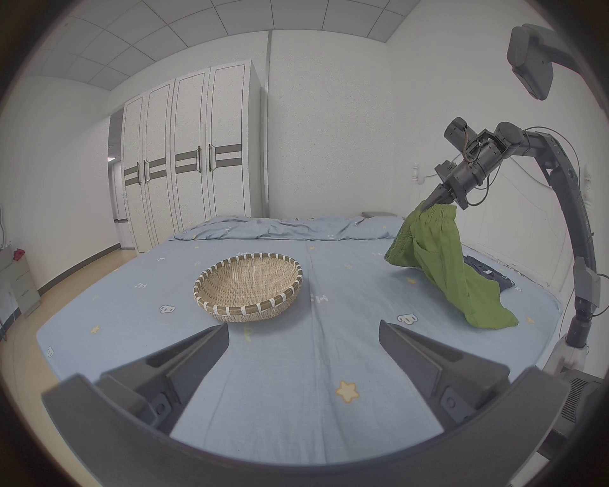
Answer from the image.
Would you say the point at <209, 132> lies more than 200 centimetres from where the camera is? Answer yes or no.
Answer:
No
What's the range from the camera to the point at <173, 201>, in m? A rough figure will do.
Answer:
About 1.30 metres
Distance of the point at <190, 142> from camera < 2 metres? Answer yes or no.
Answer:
Yes
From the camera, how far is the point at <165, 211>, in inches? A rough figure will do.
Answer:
About 52 inches
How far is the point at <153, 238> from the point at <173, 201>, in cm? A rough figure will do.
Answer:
About 52 centimetres
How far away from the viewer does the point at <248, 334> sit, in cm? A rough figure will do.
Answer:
About 30 centimetres
